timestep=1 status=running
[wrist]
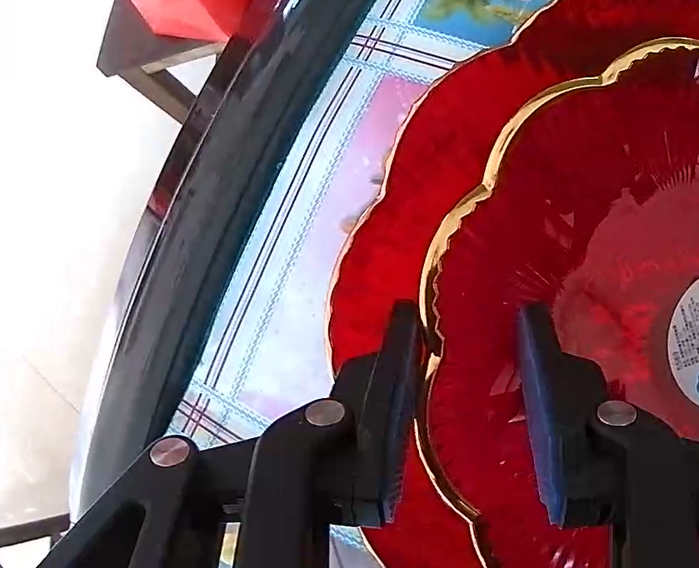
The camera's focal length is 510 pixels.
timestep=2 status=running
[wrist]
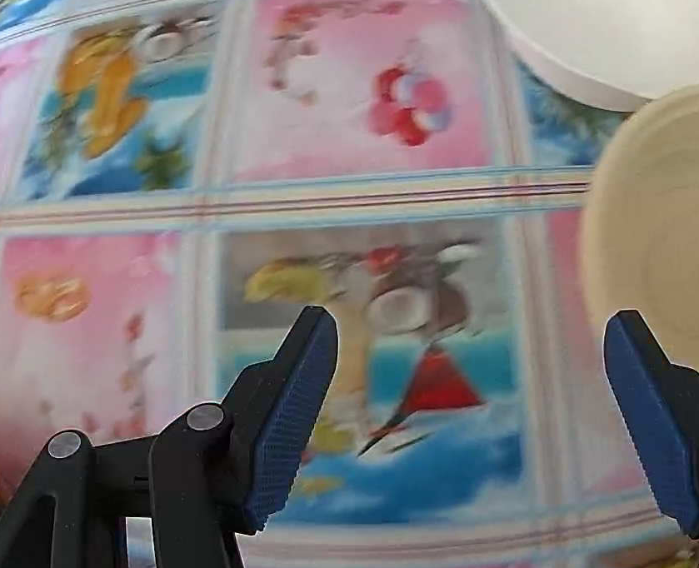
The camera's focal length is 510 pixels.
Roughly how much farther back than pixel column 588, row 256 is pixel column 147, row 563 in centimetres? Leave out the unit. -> 4.3
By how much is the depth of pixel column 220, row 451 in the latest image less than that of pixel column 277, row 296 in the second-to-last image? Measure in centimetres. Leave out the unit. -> 9.1
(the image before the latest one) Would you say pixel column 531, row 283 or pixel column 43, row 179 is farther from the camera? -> pixel column 43, row 179
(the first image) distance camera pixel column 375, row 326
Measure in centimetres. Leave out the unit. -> 11.6
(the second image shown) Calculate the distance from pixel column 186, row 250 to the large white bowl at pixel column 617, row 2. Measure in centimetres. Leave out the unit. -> 26.4
